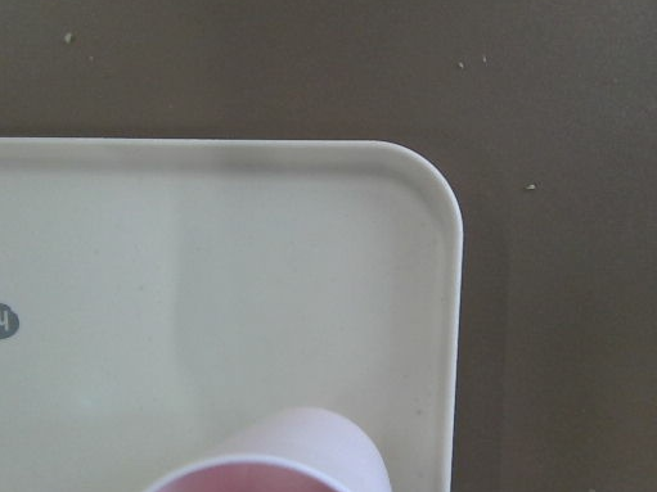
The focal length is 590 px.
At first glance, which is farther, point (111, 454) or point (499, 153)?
point (111, 454)

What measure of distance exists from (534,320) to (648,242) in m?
0.048

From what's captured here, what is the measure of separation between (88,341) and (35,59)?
0.128 m

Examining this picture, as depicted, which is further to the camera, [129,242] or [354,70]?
[129,242]

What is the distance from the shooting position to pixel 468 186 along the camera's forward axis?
221 mm

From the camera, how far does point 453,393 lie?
21.7 cm

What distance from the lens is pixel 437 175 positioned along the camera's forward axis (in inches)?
8.39

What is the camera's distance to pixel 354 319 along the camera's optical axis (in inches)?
9.00

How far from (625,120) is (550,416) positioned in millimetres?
109

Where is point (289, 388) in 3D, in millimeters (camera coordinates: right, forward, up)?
(-15, 234, -56)

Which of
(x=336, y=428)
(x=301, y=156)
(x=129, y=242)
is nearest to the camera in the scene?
(x=336, y=428)

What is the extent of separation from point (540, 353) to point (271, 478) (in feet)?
0.353

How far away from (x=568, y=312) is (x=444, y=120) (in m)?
0.085

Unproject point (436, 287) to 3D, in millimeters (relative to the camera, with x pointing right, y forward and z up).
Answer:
(40, 220, -15)

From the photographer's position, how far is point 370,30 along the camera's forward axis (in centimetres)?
23.3

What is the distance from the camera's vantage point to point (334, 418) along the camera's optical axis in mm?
222

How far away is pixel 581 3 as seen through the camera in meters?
0.214

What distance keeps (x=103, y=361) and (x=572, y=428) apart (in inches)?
7.44

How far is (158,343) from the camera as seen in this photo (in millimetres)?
249

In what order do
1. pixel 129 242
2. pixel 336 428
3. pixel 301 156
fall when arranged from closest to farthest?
pixel 336 428 < pixel 301 156 < pixel 129 242

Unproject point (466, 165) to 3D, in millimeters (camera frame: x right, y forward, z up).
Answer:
(52, 222, 30)

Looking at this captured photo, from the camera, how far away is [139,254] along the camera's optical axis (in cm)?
25.3

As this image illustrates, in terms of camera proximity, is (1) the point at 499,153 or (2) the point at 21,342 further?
(2) the point at 21,342
